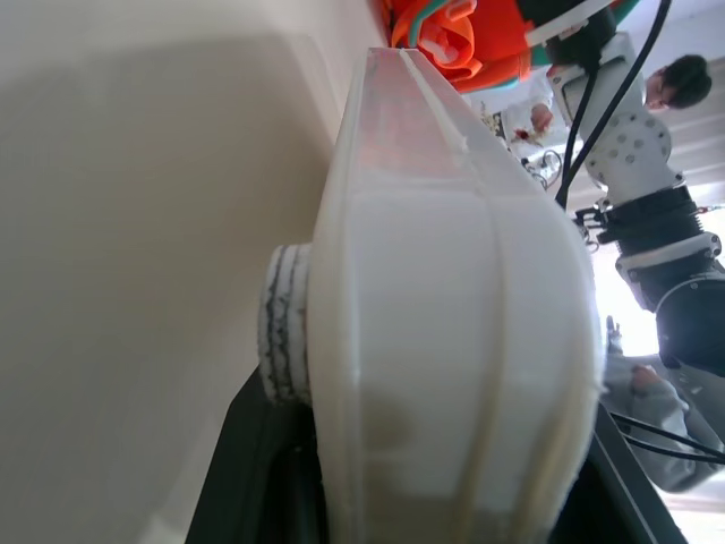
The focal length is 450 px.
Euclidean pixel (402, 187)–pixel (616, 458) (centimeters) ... 5
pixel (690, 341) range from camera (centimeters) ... 31
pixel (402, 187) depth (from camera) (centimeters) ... 6
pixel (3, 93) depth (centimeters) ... 8
